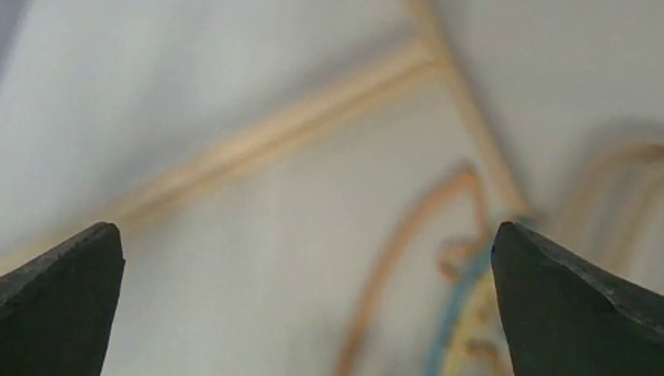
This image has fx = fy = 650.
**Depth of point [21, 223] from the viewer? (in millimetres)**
The depth is 603 millimetres.

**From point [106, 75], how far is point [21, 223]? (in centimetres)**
About 16.3 centimetres apart.

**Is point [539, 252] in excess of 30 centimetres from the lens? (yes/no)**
No.

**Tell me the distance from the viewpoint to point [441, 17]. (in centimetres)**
Close to 50.0 centimetres.

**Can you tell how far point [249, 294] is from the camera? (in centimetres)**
48.7 centimetres from the camera.

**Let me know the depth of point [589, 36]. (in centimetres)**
It's roughly 45.1 centimetres from the lens.

